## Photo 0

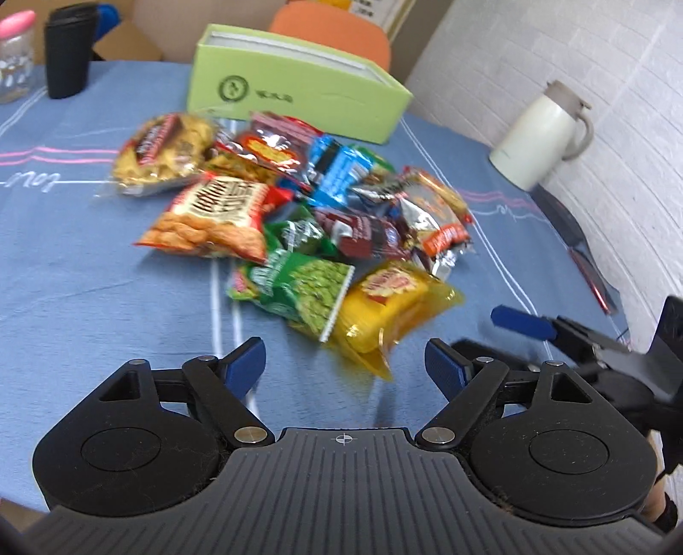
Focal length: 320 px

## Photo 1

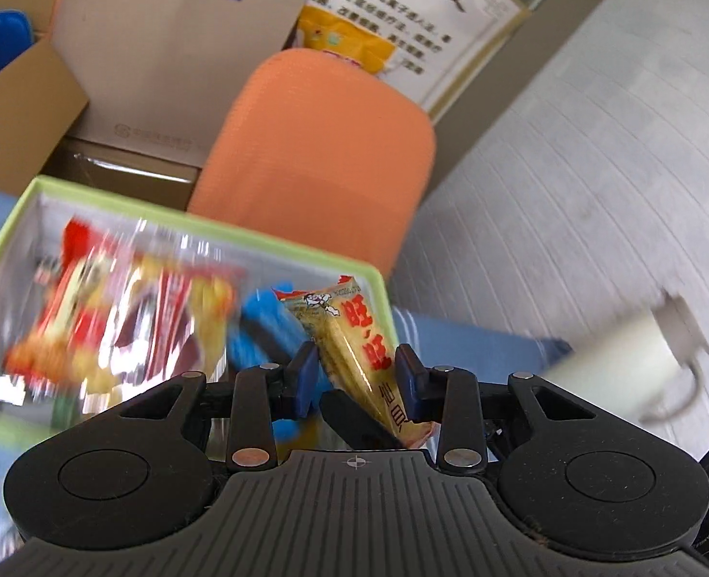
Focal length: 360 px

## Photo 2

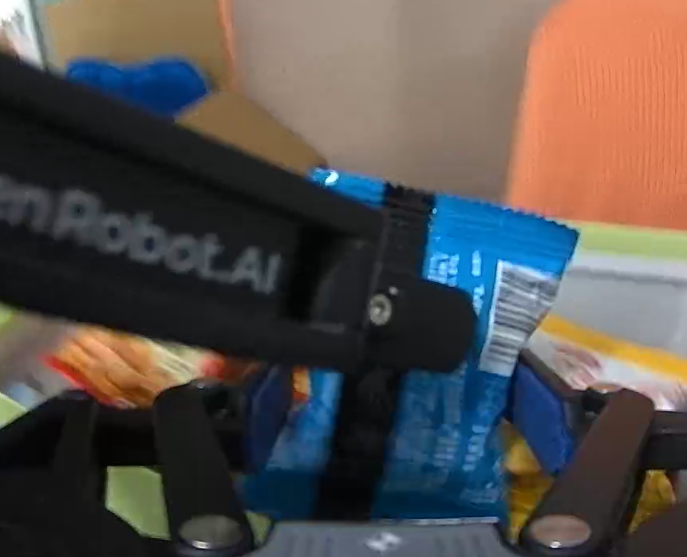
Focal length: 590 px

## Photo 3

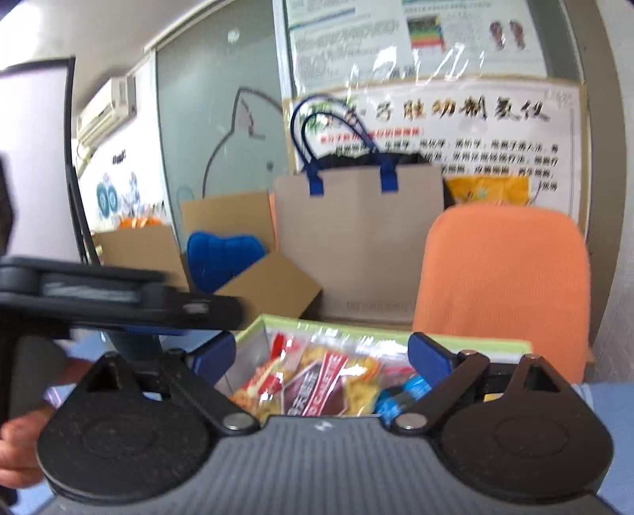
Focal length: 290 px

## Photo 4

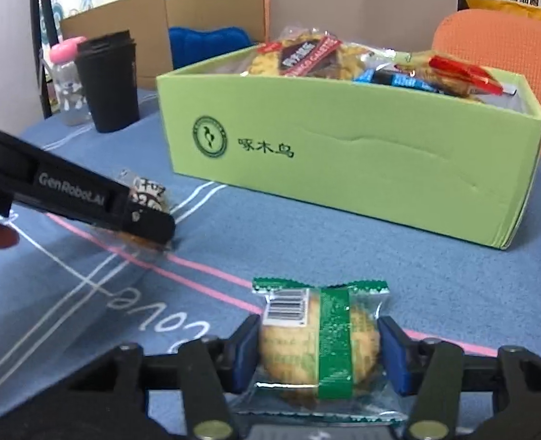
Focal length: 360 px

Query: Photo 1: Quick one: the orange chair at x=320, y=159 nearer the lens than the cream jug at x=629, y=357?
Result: no
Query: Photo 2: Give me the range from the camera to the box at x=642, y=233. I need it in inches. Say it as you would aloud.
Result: eight inches
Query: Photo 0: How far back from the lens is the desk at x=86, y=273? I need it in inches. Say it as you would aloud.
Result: six inches
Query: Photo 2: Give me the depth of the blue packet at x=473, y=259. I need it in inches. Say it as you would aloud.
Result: six inches
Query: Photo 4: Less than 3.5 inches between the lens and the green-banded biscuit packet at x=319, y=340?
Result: no
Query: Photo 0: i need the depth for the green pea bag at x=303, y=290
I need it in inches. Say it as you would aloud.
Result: seven inches
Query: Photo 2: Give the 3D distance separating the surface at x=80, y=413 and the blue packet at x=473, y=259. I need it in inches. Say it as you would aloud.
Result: four inches
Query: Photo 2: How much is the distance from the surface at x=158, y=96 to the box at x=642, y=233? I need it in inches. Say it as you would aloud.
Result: twenty-seven inches
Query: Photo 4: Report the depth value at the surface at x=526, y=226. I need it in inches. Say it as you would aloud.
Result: nine inches
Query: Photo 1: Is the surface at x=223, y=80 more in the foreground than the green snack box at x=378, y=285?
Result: no
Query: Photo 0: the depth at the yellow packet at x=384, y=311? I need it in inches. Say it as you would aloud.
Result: eight inches
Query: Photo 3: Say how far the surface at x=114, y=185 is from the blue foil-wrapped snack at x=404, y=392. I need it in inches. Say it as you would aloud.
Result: ninety-one inches
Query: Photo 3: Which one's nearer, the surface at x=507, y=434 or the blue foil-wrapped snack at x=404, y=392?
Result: the surface at x=507, y=434
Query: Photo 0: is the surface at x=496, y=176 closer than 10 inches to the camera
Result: no
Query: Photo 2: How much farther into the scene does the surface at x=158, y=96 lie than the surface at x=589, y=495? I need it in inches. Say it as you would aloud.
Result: twenty-seven inches
